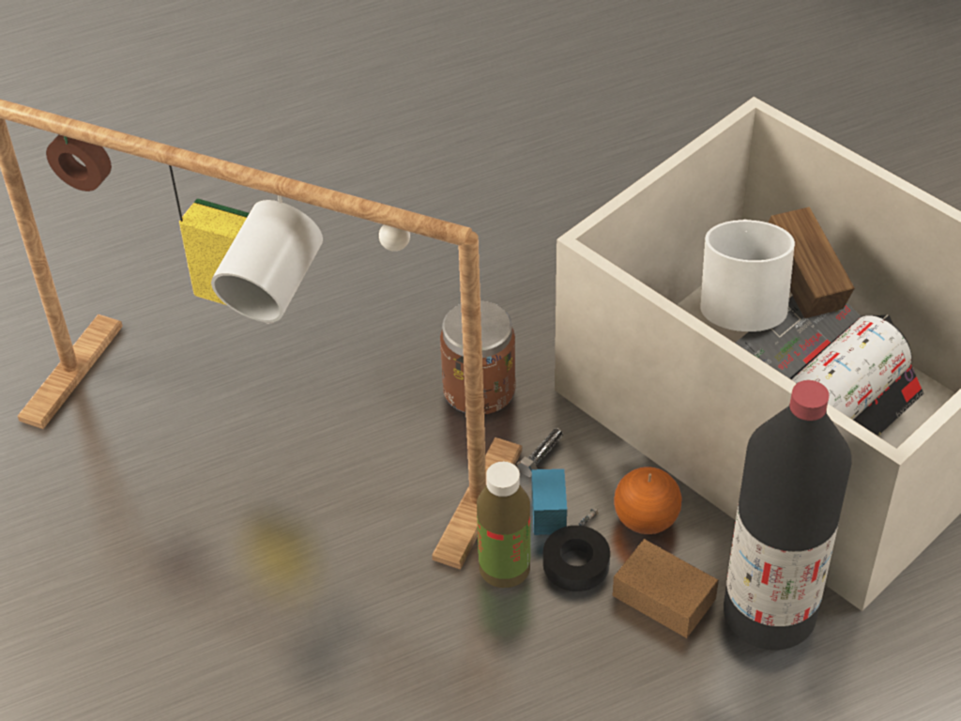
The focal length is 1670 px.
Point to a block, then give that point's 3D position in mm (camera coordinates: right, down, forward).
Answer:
(548,500), at (66, 136, 1625)

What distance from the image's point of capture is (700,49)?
216.4 cm

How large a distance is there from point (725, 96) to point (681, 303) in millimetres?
375

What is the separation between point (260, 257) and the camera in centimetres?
143.8

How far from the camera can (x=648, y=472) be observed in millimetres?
1621

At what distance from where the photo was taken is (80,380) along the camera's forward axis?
1796mm

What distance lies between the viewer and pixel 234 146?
6.740ft

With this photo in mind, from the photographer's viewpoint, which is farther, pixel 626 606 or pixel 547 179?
pixel 547 179

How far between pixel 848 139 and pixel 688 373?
599mm

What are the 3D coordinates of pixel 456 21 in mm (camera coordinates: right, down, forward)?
(-32, -450, 2217)

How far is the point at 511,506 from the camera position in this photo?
1.525 metres

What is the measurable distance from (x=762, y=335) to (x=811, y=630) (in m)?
0.298

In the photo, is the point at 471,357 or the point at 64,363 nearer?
the point at 471,357

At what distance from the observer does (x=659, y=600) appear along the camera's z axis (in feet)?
5.093

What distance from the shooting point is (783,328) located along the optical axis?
1.675 meters

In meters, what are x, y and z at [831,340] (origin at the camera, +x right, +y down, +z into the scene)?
(0.353, -0.020, 1.682)

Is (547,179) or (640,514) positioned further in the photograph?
(547,179)

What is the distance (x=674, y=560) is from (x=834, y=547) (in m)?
0.149
